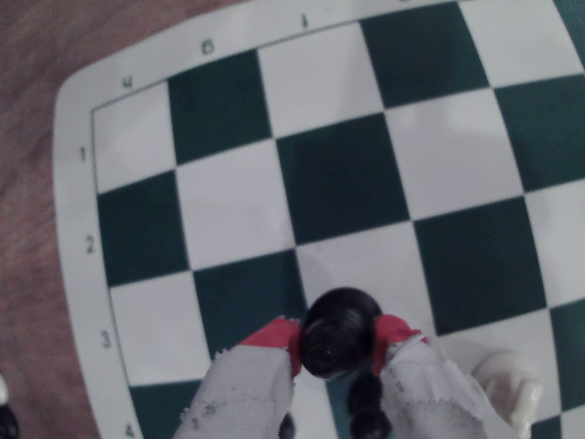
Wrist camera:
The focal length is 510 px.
In the depth comparison of point (66, 84) and point (191, 326), the closer one is point (191, 326).
The depth of point (494, 63) is 5.9 inches.
Point (9, 195) is at a depth of 7.8 inches.
Of point (500, 112) and point (325, 344), the one in front from the camera's view is point (325, 344).
Along the camera's viewing axis, point (147, 284) is 6.7 inches out.
